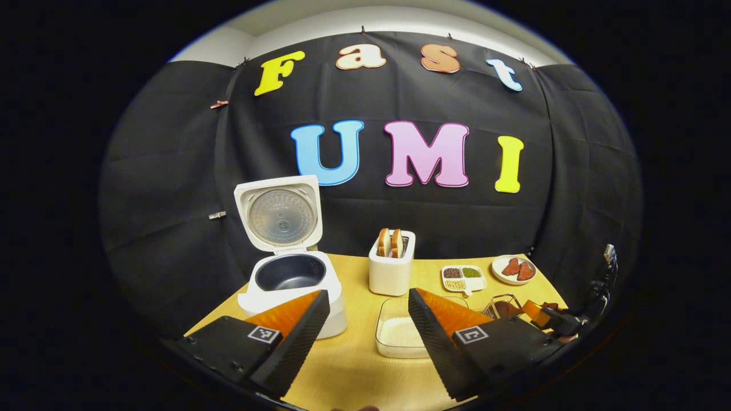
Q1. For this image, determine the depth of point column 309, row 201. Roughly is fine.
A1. 19 in from the camera.

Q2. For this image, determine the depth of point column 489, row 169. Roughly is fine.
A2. 24 in from the camera.

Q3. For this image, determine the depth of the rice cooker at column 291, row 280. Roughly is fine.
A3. 20 in from the camera.

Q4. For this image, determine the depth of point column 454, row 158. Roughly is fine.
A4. 25 in from the camera.

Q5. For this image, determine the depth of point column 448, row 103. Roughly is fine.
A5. 22 in from the camera.

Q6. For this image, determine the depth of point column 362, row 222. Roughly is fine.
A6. 31 in from the camera.

